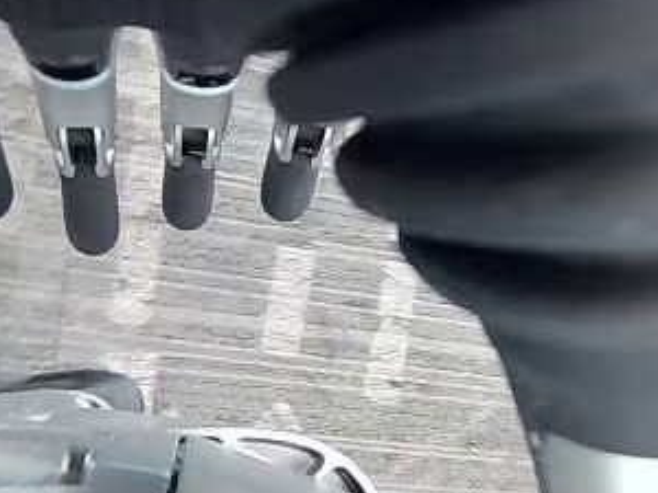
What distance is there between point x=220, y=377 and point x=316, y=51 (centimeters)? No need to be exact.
I'd say 56 cm.
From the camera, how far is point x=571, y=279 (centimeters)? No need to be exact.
About 7 cm.
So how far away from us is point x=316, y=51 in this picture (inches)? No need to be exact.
3 in from the camera.
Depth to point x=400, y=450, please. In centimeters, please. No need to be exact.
It's about 67 cm away.
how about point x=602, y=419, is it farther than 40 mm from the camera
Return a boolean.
true
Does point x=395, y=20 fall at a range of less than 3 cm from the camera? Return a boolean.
false
